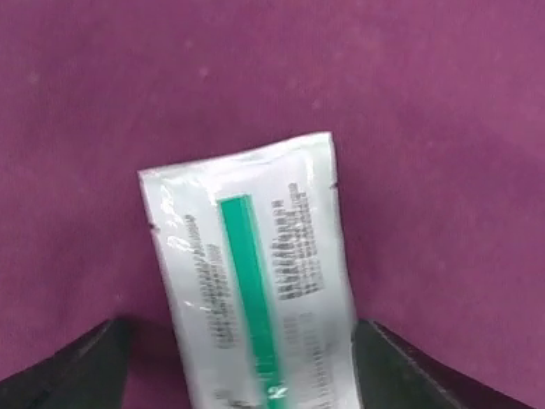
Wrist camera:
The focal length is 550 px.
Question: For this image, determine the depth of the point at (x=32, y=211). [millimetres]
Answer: 134 mm

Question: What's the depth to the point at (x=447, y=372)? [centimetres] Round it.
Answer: 10 cm

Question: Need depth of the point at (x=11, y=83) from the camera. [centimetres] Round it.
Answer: 13 cm

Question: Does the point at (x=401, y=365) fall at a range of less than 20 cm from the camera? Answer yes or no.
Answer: yes

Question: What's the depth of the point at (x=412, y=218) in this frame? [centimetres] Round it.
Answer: 15 cm

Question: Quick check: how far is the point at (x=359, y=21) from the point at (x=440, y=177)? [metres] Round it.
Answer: 0.04 m

